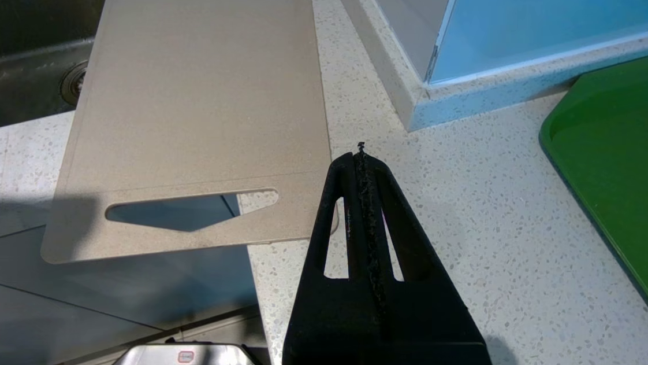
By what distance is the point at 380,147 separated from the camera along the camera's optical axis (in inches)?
13.59

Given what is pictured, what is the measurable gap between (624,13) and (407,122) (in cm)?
20.1

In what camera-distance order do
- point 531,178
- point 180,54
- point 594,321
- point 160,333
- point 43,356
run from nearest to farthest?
point 594,321
point 531,178
point 180,54
point 43,356
point 160,333

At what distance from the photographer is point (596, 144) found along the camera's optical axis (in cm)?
33.7

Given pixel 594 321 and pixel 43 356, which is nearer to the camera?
pixel 594 321

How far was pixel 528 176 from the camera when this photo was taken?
1.065 feet

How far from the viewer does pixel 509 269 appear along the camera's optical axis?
287 mm

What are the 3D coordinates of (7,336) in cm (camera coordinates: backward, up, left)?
(-66.8, -28.0, 57.5)

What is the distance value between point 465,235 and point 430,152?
8.2 cm

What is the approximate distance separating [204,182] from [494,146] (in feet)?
0.871

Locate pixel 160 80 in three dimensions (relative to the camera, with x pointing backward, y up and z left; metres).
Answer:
(-0.390, 0.108, 0.173)

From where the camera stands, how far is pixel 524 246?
295 millimetres

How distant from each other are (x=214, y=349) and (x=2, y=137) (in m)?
0.656

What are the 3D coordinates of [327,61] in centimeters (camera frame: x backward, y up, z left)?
(-39.5, 12.9, -0.4)

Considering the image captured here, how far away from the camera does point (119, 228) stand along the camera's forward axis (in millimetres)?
317

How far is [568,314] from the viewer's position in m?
0.269

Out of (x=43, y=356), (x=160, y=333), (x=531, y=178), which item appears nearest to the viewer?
(x=531, y=178)

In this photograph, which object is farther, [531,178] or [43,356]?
[43,356]

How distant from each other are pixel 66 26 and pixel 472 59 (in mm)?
779

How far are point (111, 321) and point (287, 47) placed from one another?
2.347 ft

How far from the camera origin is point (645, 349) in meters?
0.257

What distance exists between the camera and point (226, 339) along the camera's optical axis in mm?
1096

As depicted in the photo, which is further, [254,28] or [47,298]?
[47,298]
